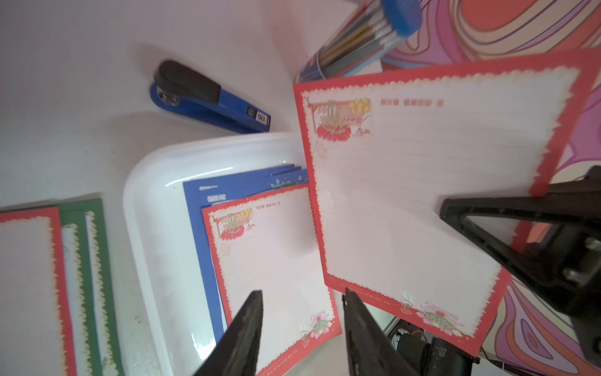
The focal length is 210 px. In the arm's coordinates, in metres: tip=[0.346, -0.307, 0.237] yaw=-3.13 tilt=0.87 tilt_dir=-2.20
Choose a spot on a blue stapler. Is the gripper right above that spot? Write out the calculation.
Blue stapler: at (208, 97)
Spot straight below the gripper: (203, 255)
Error right in the image ≈ -0.018 m (as if seen from straight overhead; perspective puts the point's pixel right of the landing spot)
Error up in the image ≈ 0.177 m
Image right, in the arm's axes = (cos(yaw), sin(yaw)) = (cos(-3.13), sin(-3.13)) = (-1.000, -0.012)
Image up, in the arm's axes = (-sin(yaw), cos(yaw)) = (0.012, -1.000)
Move = error right × image right + error up × image up = -0.018 × (-1.000, -0.012) + 0.177 × (0.012, -1.000) = (0.020, -0.177) m
Goal = tip + move = (0.346, -0.307) + (0.020, -0.177) = (0.366, -0.484) m
Length of the move = √(0.020² + (-0.177)²) = 0.178 m
Lined up (within 0.02 m)? 0.178 ≥ 0.02, so no
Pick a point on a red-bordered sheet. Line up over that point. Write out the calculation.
Red-bordered sheet: at (269, 260)
Spot straight below the gripper: (203, 255)
Error right in the image ≈ 0.095 m
Error up in the image ≈ -0.013 m
Image right, in the arm's axes = (cos(yaw), sin(yaw)) = (cos(-3.13), sin(-3.13)) = (-1.000, -0.012)
Image up, in the arm's axes = (-sin(yaw), cos(yaw)) = (0.012, -1.000)
Move = error right × image right + error up × image up = 0.095 × (-1.000, -0.012) + (-0.013) × (0.012, -1.000) = (-0.095, 0.012) m
Goal = tip + move = (0.346, -0.307) + (-0.095, 0.012) = (0.251, -0.295) m
Length of the move = √((-0.095)² + 0.012²) = 0.096 m
Lined up before moving (within 0.02 m)? 0.096 ≥ 0.02, so no
